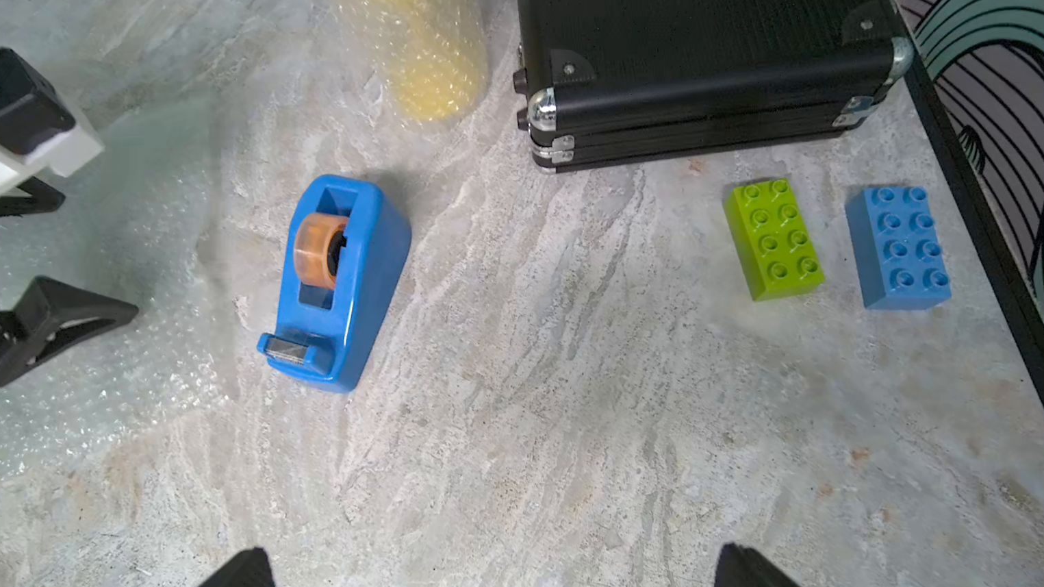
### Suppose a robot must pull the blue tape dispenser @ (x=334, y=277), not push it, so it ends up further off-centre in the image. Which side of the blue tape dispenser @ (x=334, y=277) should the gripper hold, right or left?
Left.

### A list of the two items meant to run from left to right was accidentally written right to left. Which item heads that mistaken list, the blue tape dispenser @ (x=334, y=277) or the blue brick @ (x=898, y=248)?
The blue brick.

